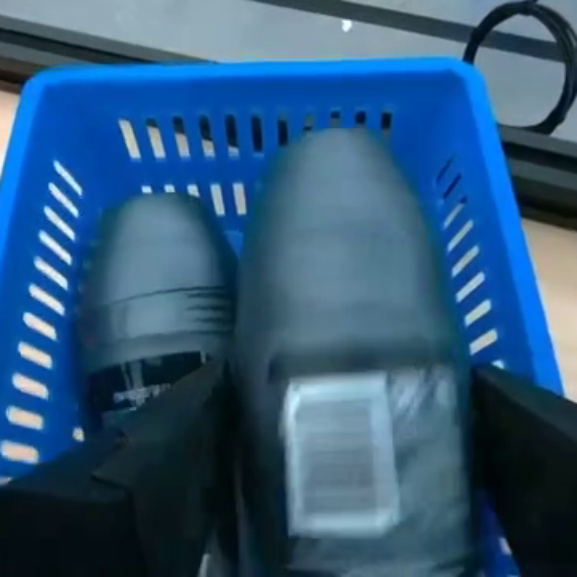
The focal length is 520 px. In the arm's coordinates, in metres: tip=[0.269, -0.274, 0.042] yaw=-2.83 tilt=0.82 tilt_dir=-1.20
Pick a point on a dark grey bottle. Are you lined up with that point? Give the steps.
Dark grey bottle: at (342, 305)
Going straight down, the gripper lands at: (341, 381)
Error right in the image ≈ 0.000 m
Error up in the image ≈ 0.002 m
Image right, in the arm's axes = (cos(yaw), sin(yaw)) = (cos(-2.83), sin(-2.83)) = (-0.952, -0.307)
Image up, in the arm's axes = (-sin(yaw), cos(yaw)) = (0.307, -0.952)
Move = error right × image right + error up × image up = 0.000 × (-0.952, -0.307) + 0.002 × (0.307, -0.952) = (0.001, -0.002) m
New position = tip + move = (0.269, -0.274) + (0.001, -0.002) = (0.270, -0.276) m
Length of the move = √(0.001² + (-0.002)²) = 0.002 m
Lined up (within 0.02 m)? 0.002 < 0.02, so yes
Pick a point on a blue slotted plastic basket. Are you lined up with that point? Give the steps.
Blue slotted plastic basket: at (42, 178)
Going straight down, the gripper lands at: (341, 381)
Error right in the image ≈ -0.067 m
Error up in the image ≈ 0.044 m
Image right, in the arm's axes = (cos(yaw), sin(yaw)) = (cos(-2.83), sin(-2.83)) = (-0.952, -0.307)
Image up, in the arm's axes = (-sin(yaw), cos(yaw)) = (0.307, -0.952)
Move = error right × image right + error up × image up = -0.067 × (-0.952, -0.307) + 0.044 × (0.307, -0.952) = (0.077, -0.021) m
New position = tip + move = (0.269, -0.274) + (0.077, -0.021) = (0.346, -0.295) m
Length of the move = √(0.077² + (-0.021)²) = 0.080 m
Lined up (within 0.02 m)? 0.080 ≥ 0.02, so no
